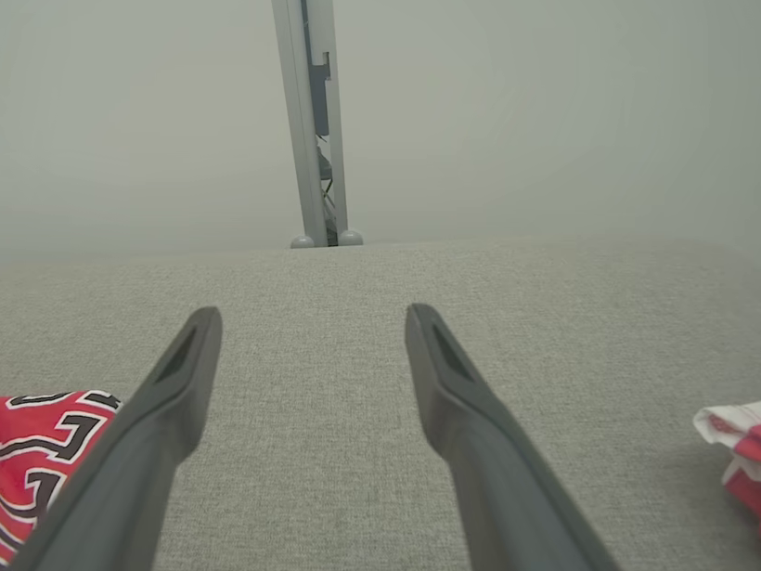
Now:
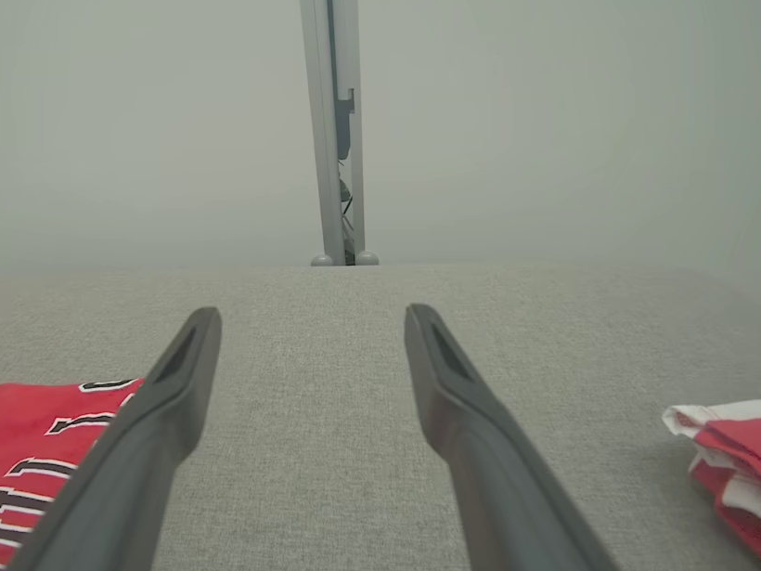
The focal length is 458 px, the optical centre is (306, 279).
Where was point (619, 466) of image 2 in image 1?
[639, 477]
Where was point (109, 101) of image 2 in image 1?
[63, 76]
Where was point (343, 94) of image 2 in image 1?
[318, 59]
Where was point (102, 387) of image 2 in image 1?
[32, 403]
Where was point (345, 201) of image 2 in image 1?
[326, 180]
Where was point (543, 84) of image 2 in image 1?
[533, 44]
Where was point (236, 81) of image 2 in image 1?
[200, 49]
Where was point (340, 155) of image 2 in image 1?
[318, 130]
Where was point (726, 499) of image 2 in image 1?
out of view
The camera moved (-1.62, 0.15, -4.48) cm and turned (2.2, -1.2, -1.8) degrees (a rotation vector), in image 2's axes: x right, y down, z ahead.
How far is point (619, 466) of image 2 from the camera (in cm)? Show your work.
Match in image 1: (639, 477)
Lens distortion: too large to triangulate
Estimated depth ≈ 23.5 cm
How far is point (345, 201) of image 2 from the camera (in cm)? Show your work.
Match in image 1: (326, 180)
Lens distortion: small
Without the rotation = (326, 180) rotated by (-2.2, 1.2, 1.8) degrees = (338, 199)
Disparity in x = 338 − 345 = -7 px, too small to triangulate
Estimated depth ≈ 75.4 cm
